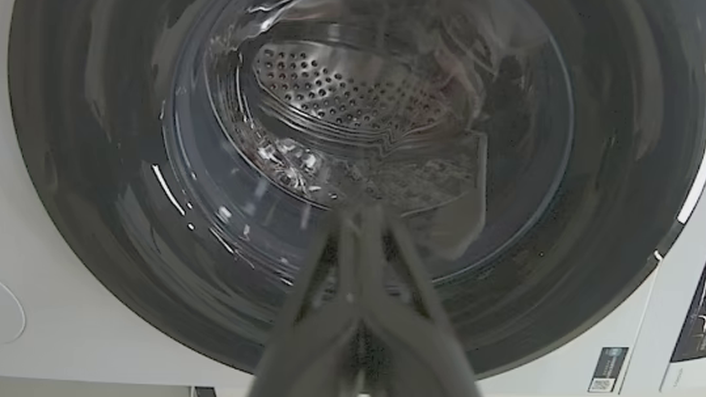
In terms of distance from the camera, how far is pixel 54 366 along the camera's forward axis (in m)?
0.695

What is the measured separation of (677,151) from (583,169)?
2.57 inches

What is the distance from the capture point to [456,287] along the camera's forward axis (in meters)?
0.562

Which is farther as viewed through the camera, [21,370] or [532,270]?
[21,370]

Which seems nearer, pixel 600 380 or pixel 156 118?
pixel 156 118

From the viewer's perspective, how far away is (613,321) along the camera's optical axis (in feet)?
2.020

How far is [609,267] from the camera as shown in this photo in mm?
514

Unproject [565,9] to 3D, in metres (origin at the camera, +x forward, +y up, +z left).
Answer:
(0.419, 0.123, -0.138)

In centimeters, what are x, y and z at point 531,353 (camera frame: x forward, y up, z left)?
(57.0, -13.5, -15.5)

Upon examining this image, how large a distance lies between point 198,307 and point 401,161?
0.218 m

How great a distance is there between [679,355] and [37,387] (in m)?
0.835

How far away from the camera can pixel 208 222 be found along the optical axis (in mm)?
558

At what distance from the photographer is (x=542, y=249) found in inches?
20.59

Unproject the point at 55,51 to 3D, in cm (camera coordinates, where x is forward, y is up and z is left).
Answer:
(44.5, 10.0, 20.3)

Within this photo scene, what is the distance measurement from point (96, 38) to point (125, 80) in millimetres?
36

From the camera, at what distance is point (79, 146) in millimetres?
487

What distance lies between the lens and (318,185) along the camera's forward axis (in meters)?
0.584

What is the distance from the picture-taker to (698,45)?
41.1 cm

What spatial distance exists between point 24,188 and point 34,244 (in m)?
0.064

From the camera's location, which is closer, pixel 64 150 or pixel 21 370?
pixel 64 150

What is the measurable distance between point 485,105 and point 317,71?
136 millimetres
